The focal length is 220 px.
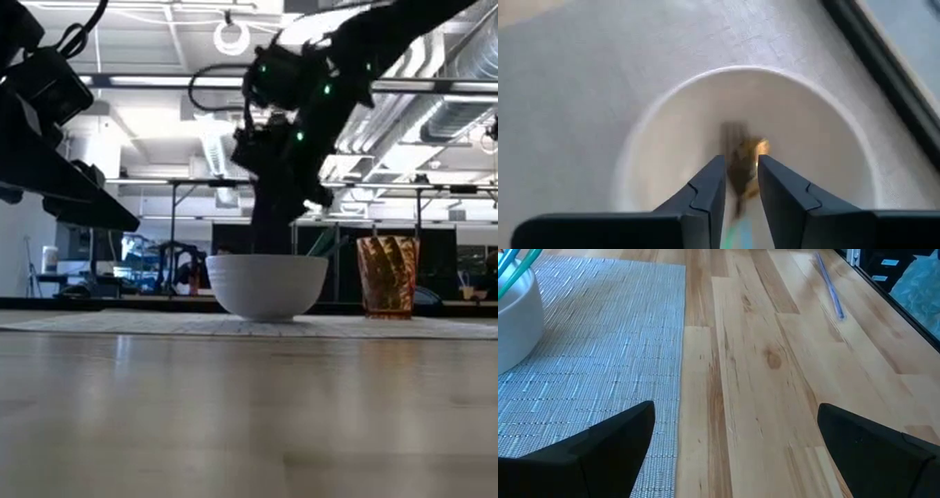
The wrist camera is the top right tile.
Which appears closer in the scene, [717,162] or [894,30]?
[717,162]

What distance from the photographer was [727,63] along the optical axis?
0.717 ft

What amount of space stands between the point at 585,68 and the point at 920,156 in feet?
1.06

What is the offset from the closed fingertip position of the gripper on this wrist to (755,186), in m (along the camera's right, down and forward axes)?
(0.016, 0.031, 0.074)

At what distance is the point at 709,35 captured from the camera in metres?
0.23

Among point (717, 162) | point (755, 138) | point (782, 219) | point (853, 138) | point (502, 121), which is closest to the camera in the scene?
point (782, 219)

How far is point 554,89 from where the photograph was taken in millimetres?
210

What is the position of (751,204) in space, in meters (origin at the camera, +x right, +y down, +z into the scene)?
(0.024, 0.065, 0.185)

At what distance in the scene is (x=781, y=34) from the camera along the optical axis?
0.743ft

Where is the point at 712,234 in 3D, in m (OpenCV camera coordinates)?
(-0.003, 0.031, 0.065)

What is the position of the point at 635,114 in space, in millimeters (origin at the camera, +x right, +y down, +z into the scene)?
(-80, -10, 206)

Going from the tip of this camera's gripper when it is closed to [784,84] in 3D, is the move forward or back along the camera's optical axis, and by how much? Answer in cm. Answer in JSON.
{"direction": "forward", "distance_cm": 3.2}

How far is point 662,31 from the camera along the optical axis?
225 mm

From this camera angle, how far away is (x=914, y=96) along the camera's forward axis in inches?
7.87

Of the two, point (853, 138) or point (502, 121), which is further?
point (502, 121)

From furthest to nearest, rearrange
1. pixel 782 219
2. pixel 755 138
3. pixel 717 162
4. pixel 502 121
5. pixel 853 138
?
pixel 502 121 → pixel 755 138 → pixel 853 138 → pixel 717 162 → pixel 782 219

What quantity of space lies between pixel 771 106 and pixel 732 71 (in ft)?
0.13

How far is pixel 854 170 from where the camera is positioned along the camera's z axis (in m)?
0.14

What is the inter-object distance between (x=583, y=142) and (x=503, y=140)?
7.2 cm

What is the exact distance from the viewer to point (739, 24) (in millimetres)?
228

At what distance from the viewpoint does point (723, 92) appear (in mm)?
147

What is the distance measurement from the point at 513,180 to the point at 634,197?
146 millimetres

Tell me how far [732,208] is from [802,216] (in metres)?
0.13

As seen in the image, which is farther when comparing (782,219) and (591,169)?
(591,169)

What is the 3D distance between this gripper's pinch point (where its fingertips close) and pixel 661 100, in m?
0.06

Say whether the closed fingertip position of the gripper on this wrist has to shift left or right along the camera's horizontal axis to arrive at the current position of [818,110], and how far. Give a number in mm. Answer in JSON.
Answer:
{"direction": "right", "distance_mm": 52}
